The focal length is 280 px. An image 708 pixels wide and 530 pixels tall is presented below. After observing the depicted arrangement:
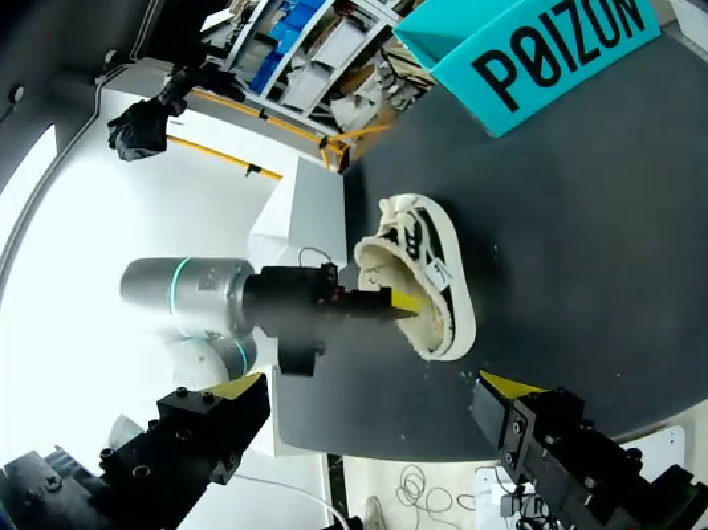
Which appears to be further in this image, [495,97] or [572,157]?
[495,97]

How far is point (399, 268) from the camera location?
358mm

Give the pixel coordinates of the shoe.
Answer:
[431,251]

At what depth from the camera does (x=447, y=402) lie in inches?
12.16

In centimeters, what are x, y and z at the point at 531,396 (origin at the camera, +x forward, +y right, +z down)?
(6.3, 5.1, 3.8)

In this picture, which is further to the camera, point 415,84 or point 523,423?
point 415,84

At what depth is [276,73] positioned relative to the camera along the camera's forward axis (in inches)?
72.51

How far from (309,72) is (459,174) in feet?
6.633

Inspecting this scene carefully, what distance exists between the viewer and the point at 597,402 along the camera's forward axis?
0.162m

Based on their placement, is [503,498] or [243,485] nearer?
[503,498]

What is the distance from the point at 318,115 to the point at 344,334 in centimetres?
256.8

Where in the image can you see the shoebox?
[557,31]

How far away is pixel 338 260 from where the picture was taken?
59.6 centimetres

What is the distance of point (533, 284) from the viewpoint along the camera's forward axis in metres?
0.262

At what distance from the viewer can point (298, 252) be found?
551mm

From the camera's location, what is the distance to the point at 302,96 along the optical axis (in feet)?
6.654

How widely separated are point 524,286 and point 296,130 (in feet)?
7.190

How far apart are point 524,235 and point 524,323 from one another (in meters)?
0.105

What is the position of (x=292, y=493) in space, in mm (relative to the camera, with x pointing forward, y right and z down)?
(1259, -410, 1384)
